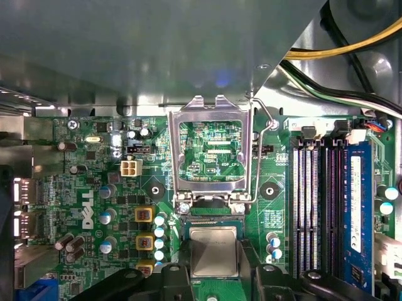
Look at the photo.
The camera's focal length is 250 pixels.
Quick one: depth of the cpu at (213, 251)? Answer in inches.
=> Roughly 6.3 inches
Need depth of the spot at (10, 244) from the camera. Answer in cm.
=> Roughly 11.6 centimetres
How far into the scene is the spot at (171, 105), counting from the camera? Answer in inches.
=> Roughly 6.8 inches
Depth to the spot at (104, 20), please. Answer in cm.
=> Roughly 6.3 centimetres
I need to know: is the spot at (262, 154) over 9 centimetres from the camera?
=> Yes
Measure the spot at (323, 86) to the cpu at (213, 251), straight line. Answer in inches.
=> Roughly 5.0 inches
